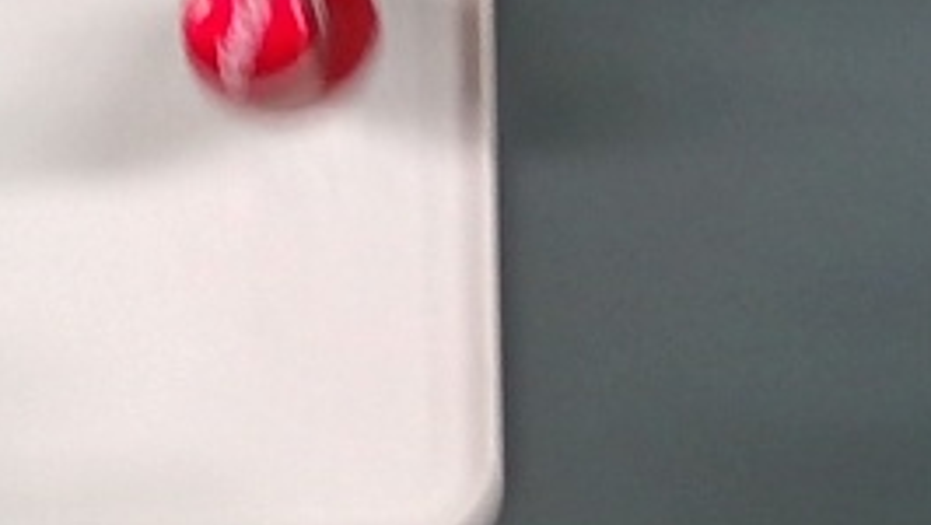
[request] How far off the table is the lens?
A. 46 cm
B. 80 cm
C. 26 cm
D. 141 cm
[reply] A. 46 cm
